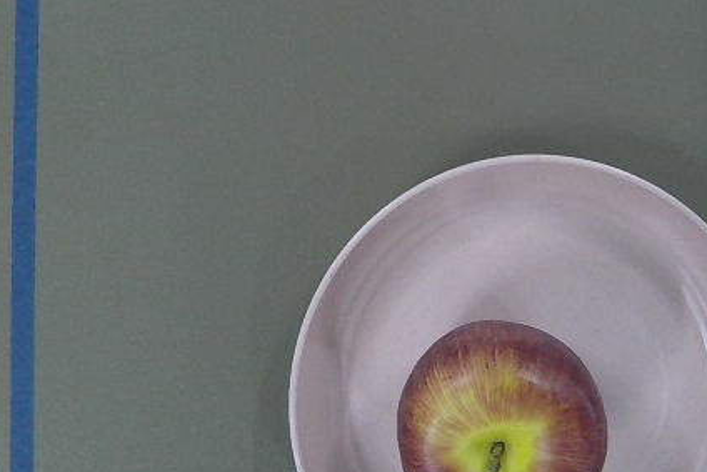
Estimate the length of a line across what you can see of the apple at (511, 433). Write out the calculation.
Real size ~ 7.4 cm
Edge pixels: (397, 433), (606, 433)
Size in pixels = 606 - 397 = 209 px
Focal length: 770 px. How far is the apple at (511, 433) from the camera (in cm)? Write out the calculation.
Distance from the camera = focal length * real size / size in pixels = 770 * 7.4 / 209 = 27.3 cm
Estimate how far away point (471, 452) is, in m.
0.271
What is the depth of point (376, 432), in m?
0.337
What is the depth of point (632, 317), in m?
0.340
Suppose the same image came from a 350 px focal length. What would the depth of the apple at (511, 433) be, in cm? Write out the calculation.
Distance from the camera = focal length * real size / size in pixels = 350 * 7.4 / 209 = 12.4 cm
